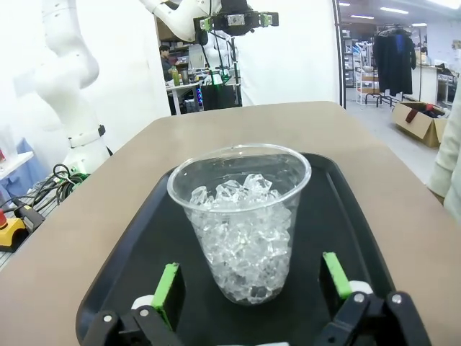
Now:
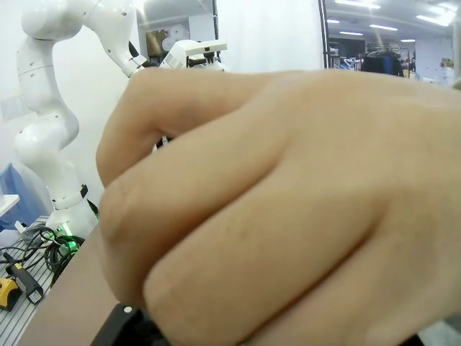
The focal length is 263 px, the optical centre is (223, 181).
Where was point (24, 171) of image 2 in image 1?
[36, 146]
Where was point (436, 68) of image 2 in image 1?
[448, 52]
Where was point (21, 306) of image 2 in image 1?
[25, 244]
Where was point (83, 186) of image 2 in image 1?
[101, 126]
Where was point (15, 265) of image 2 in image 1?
[24, 207]
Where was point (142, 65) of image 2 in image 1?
[164, 3]
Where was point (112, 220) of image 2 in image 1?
out of view
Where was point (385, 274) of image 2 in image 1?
out of view
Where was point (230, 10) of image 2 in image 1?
out of view
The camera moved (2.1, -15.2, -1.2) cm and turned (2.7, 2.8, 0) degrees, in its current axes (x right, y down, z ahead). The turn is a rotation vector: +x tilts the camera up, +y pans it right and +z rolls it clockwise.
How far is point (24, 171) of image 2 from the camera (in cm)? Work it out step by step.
In image 1: (36, 146)
Lens distortion: too large to triangulate
Depth ≈ 196.4 cm
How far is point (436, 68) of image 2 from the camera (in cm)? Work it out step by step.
In image 1: (448, 52)
Lens distortion: too large to triangulate
Depth ≈ 399.8 cm
